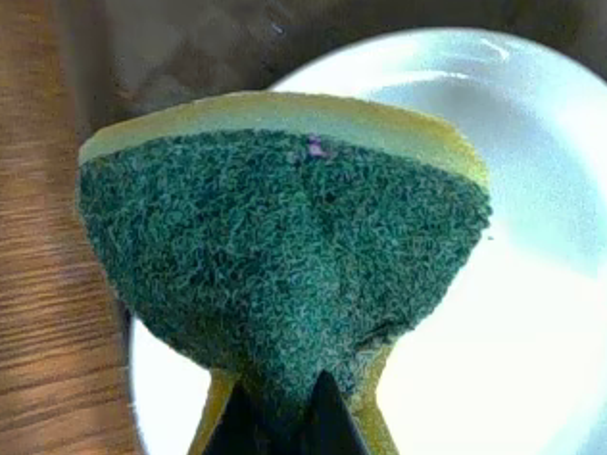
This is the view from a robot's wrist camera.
Prompt: which is deeper the spot at (6, 229) or the spot at (598, 175)
Response: spot at (598, 175)

Prompt: which is deeper the spot at (241, 346) or the spot at (438, 331)
Response: spot at (438, 331)

Prompt: which is deeper the spot at (342, 200) or the spot at (404, 396)
Response: spot at (404, 396)

Prompt: Tell me the distance from the viewpoint to the spot at (579, 160). Report lengths in millimeters. Number only.
Response: 218

